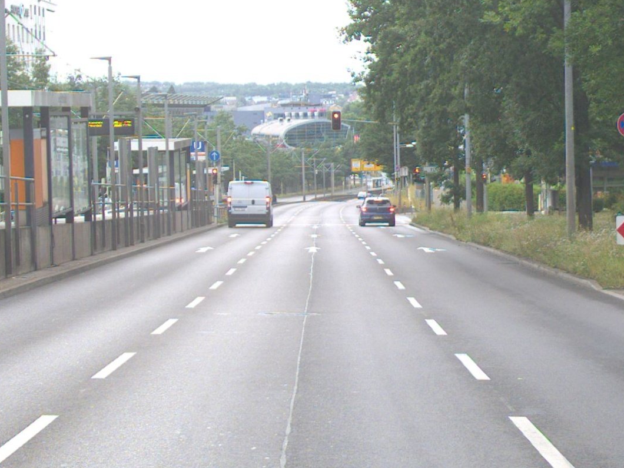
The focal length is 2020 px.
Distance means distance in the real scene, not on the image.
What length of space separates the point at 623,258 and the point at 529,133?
22.3 meters

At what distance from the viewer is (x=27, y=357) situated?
1995cm

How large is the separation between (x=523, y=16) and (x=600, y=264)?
9.02 metres

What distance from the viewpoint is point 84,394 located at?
16.0 m

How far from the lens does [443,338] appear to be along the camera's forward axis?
899 inches

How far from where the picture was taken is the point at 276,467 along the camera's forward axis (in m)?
11.8

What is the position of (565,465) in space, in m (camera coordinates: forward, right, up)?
(11.94, 1.50, -1.37)

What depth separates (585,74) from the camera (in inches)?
1722

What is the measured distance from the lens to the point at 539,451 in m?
12.6

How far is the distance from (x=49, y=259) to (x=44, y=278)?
347cm

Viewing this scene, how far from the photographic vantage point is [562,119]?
4724 centimetres

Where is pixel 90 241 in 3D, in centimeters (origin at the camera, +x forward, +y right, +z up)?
(4505, -494, -17)

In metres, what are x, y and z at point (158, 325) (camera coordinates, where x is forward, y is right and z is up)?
(24.61, -1.87, -1.11)

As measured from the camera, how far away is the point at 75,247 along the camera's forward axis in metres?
42.3

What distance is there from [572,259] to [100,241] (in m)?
11.5

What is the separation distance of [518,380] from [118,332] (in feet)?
23.4

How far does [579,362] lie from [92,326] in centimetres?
728

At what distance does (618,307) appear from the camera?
28.7 metres
